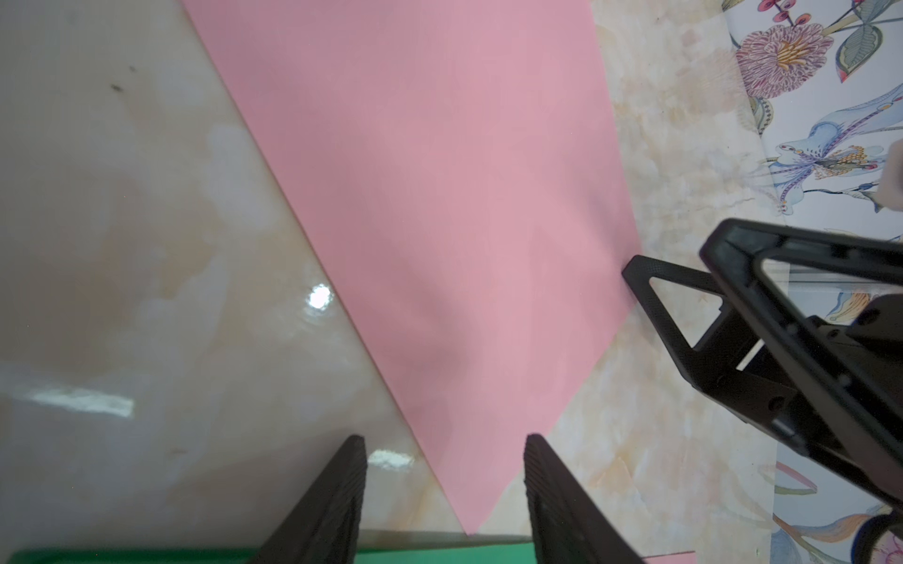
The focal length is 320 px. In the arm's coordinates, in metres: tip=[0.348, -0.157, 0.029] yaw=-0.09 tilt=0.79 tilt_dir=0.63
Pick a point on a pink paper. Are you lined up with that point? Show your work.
Pink paper: at (431, 120)
Where the gripper would land if lowered vertically: (417, 432)
Offset right in the image ≈ 0.005 m
Offset up in the image ≈ 0.102 m
Image right, in the arm's axes = (cos(yaw), sin(yaw)) = (cos(-0.09), sin(-0.09)) = (0.996, -0.090)
Image up, in the arm's axes = (-sin(yaw), cos(yaw)) = (0.090, 0.996)
Move = offset right · image right + offset up · image up = 0.005 · (0.996, -0.090) + 0.102 · (0.090, 0.996) = (0.014, 0.101) m
Goal = tip + move = (0.348, -0.157) + (0.014, 0.101) = (0.362, -0.056) m
Length of the move = √(0.014² + 0.101²) = 0.102 m
Lined up (within 0.02 m)? 0.102 ≥ 0.02, so no
